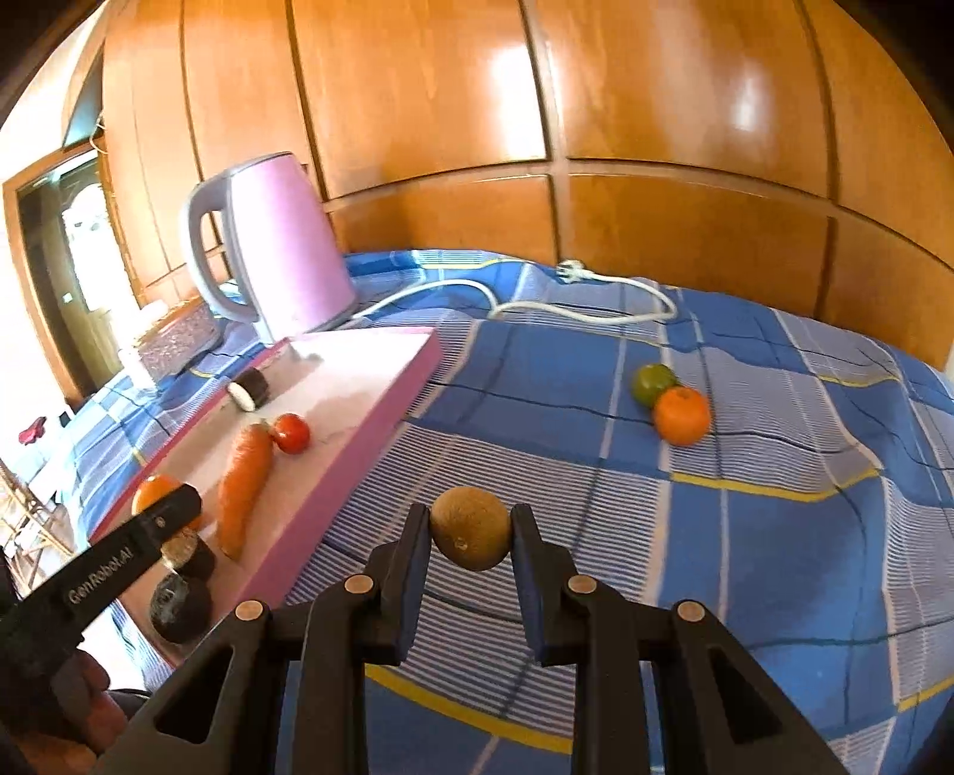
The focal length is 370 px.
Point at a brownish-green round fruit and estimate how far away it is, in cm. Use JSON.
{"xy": [468, 517], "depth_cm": 10.8}
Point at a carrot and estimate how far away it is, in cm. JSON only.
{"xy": [243, 480], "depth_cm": 19.9}
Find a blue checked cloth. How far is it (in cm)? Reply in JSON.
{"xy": [773, 534], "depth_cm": 14.2}
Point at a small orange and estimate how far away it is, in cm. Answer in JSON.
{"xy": [680, 412], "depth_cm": 19.7}
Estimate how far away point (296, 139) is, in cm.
44.7
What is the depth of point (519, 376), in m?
0.288
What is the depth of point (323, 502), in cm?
18.0
